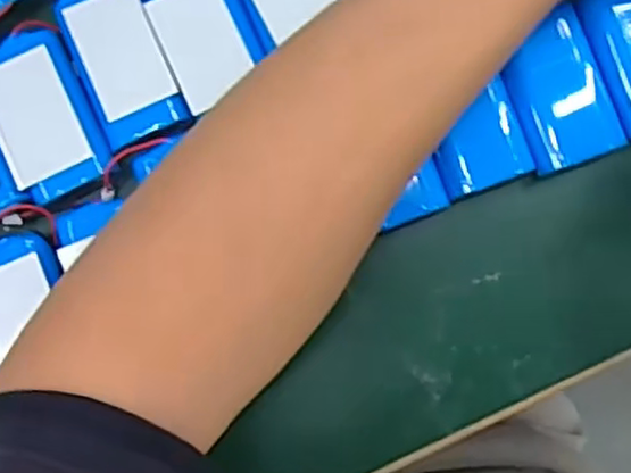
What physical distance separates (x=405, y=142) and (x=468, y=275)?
0.281 ft

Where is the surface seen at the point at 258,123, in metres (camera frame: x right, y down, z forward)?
(-0.018, -0.036, 0.240)

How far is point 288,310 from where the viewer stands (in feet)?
0.803

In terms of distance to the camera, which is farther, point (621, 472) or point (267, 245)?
point (621, 472)

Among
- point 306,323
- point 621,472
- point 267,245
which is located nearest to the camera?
point 267,245

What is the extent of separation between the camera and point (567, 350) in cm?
31.2

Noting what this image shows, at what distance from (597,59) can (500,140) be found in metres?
0.050

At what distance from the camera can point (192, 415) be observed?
0.236 metres

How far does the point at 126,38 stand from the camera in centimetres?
29.8

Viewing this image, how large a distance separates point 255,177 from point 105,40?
0.365 feet

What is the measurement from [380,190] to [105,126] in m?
0.122

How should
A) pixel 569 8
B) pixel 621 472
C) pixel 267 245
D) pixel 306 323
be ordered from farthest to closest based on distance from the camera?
pixel 621 472, pixel 569 8, pixel 306 323, pixel 267 245

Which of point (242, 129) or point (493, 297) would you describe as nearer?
point (242, 129)

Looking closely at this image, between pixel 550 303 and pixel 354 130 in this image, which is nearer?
pixel 354 130

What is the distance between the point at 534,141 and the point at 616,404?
2.588ft

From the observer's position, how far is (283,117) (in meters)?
0.238

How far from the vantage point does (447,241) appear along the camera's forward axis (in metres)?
0.313

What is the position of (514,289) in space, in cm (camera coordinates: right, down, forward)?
(8.0, 2.1, 31.3)

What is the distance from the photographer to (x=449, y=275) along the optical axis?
0.313 metres

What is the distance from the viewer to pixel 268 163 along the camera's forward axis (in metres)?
0.232

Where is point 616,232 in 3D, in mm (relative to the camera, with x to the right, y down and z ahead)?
(122, -2, 313)

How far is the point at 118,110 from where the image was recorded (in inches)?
11.77

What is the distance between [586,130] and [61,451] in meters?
0.224
